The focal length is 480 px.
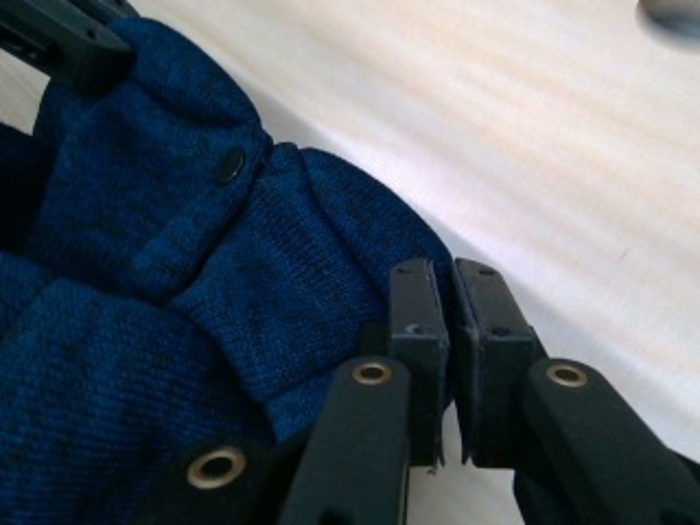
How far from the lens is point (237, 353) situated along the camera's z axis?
0.11 meters

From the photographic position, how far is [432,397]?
0.246ft

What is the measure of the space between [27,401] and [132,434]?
1.9 centimetres

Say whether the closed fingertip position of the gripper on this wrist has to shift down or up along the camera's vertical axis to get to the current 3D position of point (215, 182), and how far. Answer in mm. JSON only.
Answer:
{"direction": "up", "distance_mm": 29}

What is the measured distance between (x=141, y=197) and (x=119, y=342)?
0.203 feet

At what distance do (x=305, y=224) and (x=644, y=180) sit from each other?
0.13m

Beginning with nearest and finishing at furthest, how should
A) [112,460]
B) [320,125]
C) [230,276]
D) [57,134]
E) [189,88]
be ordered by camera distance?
1. [112,460]
2. [230,276]
3. [189,88]
4. [57,134]
5. [320,125]

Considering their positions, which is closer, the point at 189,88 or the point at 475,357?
the point at 475,357

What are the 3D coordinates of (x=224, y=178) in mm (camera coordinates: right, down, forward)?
(-34, -23, 134)

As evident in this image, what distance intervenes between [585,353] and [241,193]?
112 millimetres

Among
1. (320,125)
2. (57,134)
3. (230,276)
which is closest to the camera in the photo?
(230,276)

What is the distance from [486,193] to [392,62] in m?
0.08

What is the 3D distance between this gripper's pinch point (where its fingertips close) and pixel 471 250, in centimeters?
5.9

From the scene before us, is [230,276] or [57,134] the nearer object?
[230,276]

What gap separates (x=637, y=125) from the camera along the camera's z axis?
17.5 centimetres

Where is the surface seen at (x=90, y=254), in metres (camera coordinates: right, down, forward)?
(-0.076, -0.002, 0.146)

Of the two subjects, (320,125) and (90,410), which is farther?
(320,125)

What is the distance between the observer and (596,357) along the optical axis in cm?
13.9

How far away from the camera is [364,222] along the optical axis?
0.11 metres

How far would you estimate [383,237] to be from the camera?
0.11 m

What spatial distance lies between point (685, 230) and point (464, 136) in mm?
87

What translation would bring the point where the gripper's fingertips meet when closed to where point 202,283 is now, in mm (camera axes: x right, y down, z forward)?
(-54, -1, 6)

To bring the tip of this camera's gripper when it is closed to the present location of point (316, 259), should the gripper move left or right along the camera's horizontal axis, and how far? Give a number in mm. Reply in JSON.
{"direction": "left", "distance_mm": 27}

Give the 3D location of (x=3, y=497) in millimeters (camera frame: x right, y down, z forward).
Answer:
(-59, 41, 88)

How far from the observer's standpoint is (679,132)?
17.0 cm

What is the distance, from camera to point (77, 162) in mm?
153

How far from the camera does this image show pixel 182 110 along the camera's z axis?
146 millimetres
